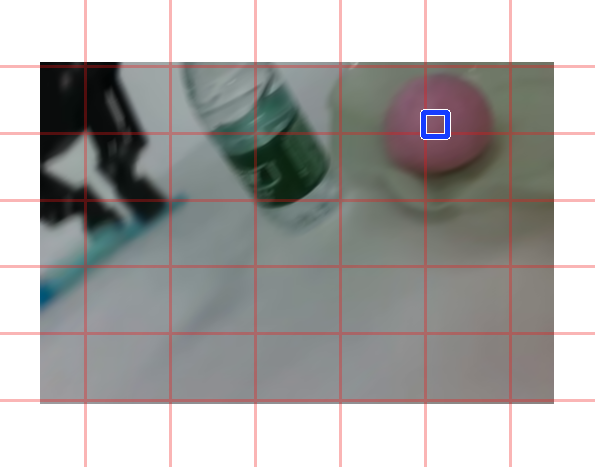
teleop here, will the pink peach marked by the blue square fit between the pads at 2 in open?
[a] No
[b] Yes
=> a
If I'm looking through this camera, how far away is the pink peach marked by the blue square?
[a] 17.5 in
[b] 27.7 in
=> a
